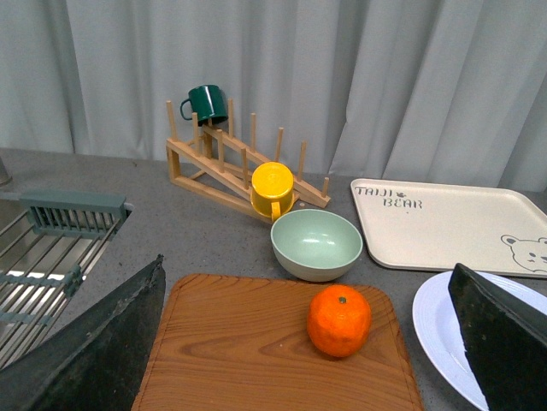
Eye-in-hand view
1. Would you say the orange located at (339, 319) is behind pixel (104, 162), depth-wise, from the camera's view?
No
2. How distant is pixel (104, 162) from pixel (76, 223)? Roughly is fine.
183 mm
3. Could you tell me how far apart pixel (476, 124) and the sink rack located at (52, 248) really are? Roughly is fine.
885 mm
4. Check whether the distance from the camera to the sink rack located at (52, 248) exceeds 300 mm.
Yes
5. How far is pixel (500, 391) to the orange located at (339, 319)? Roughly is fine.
294 mm
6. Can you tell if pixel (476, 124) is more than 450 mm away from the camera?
Yes
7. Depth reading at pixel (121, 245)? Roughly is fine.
555 mm
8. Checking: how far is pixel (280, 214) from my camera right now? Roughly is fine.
553 mm
